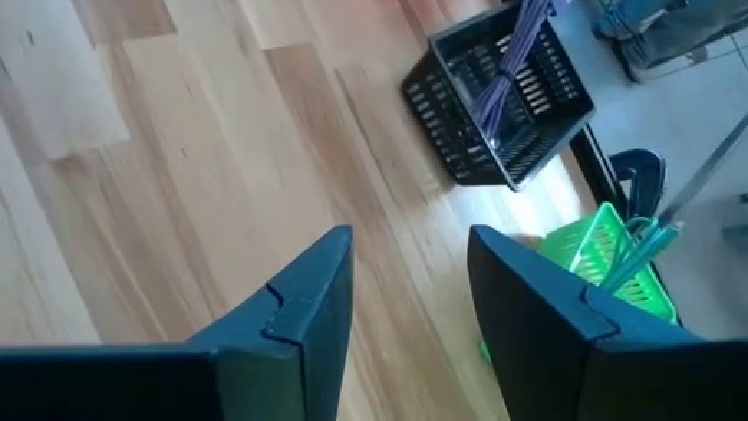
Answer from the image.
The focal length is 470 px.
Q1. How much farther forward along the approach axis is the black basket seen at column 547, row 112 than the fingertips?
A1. About 303 mm along the axis.

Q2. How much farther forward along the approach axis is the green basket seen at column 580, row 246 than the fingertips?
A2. About 184 mm along the axis.

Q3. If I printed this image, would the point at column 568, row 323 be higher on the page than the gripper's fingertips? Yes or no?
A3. No.

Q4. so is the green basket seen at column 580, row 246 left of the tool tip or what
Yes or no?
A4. no

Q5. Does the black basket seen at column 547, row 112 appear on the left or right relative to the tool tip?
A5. The black basket seen at column 547, row 112? right.

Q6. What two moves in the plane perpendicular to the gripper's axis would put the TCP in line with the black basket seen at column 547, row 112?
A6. It's 142 mm right and 47 mm down.

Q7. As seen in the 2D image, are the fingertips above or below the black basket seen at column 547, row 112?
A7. The fingertips appear below the black basket seen at column 547, row 112 in the 2D image.

